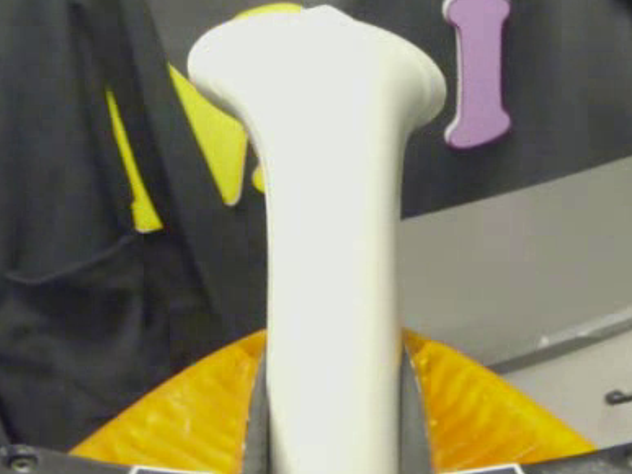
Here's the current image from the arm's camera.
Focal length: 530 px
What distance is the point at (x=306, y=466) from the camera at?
10.8 centimeters
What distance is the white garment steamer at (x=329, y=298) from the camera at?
13.1 centimeters
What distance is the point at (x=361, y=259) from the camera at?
13.7 centimeters
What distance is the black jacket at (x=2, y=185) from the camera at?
33.8 centimeters
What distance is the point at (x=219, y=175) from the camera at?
78.4 centimeters
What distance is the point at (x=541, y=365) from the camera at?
33.1 centimeters
